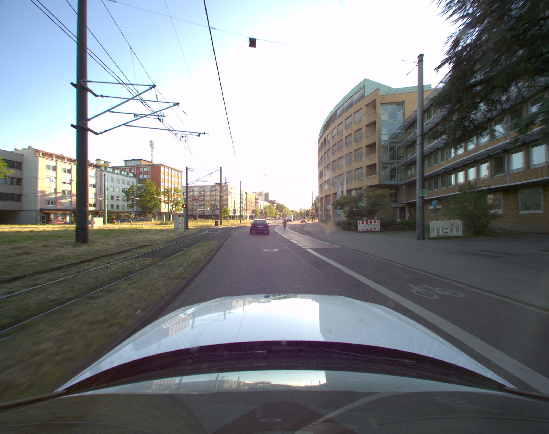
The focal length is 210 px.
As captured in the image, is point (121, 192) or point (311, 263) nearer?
point (311, 263)

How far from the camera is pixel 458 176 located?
72.2 ft

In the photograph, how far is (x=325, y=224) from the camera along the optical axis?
2692 centimetres

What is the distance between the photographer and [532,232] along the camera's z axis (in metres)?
14.1

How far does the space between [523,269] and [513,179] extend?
1597 cm

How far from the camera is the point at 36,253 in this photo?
255 inches

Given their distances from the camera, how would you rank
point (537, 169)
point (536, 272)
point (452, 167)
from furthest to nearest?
point (452, 167)
point (537, 169)
point (536, 272)

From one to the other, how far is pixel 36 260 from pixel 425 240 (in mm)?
16440

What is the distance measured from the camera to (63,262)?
615 centimetres

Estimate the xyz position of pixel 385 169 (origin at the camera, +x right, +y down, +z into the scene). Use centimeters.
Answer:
(1958, -840, 3763)

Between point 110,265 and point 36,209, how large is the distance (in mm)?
69222

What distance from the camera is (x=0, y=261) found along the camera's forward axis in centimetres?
543

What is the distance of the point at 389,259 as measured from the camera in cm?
713

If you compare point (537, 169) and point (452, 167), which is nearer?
point (537, 169)

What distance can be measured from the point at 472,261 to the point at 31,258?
13128mm

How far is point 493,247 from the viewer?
8670 millimetres

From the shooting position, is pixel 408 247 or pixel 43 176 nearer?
pixel 408 247

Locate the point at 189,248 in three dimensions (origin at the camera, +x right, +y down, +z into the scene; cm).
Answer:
(-420, 154, 965)

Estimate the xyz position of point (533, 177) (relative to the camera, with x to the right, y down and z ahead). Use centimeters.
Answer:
(1777, -265, 1430)

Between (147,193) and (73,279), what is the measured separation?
73205 millimetres

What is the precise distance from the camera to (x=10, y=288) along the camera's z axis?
426 centimetres

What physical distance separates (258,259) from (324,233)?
12856 mm

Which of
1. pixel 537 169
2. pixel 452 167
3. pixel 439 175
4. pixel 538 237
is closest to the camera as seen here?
pixel 538 237
